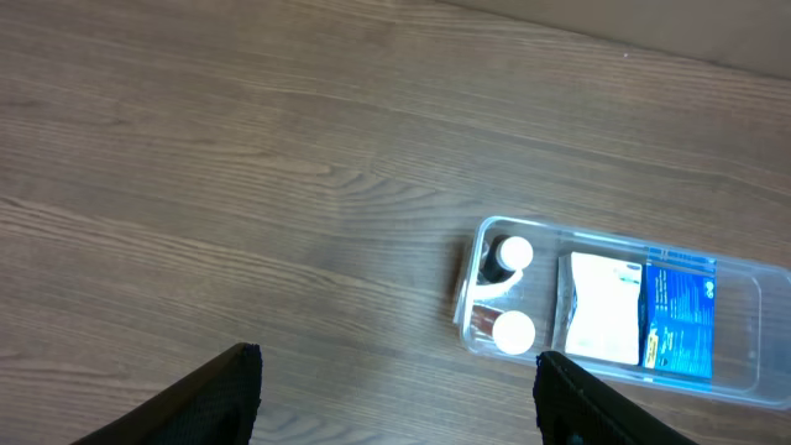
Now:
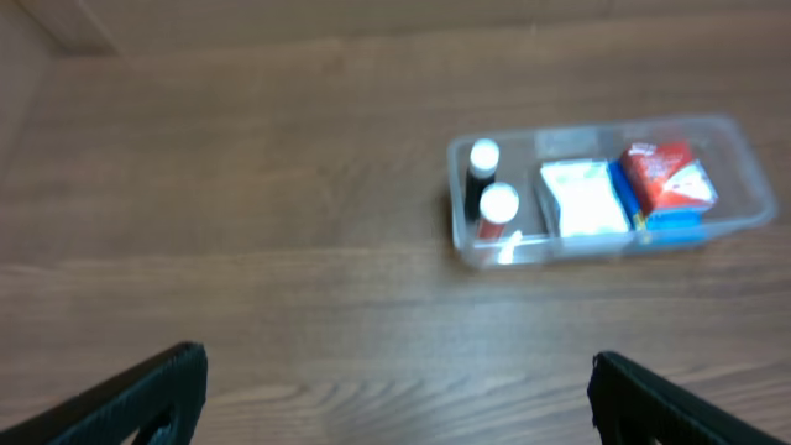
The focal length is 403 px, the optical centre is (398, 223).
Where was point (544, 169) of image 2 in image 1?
[575, 255]
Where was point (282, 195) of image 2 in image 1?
[283, 190]
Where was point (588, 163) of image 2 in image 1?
[625, 263]
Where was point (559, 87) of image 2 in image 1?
[627, 143]
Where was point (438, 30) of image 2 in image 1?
[515, 21]
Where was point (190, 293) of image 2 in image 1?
[164, 277]
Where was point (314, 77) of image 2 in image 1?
[353, 43]
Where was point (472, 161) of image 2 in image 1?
[500, 254]
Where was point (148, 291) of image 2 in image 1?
[119, 262]
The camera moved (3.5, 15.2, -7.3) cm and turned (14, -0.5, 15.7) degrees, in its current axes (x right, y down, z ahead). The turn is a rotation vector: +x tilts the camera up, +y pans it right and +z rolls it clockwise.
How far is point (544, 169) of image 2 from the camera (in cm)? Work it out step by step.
In image 1: (575, 255)
Lens distortion: small
With the camera's turn undone = (575, 255) rotated by (-14, 0.5, -15.7) degrees = (601, 304)
Disparity in y = 304 - 169 = 135 px
Pixels from centre = 304 - 223 = 81 px
Depth = (focal length * move down - pixels from centre * move ahead) / disparity = (403 * 15.2 - 81 * (-7.3)) / 135 = (6125.6 - (-591.3)) / 135 = 6716.9 / 135 = 49.8 cm
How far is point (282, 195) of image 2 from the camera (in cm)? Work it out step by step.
In image 1: (283, 190)
Lens distortion: small
With the camera's turn undone = (283, 190) rotated by (-14, 0.5, -15.7) degrees = (293, 321)
Disparity in y = 321 - 195 = 126 px
Pixels from centre = 321 - 223 = 98 px
Depth = (focal length * move down - pixels from centre * move ahead) / disparity = (403 * 15.2 - 98 * (-7.3)) / 126 = (6125.6 - (-715.4)) / 126 = 6841 / 126 = 54.3 cm
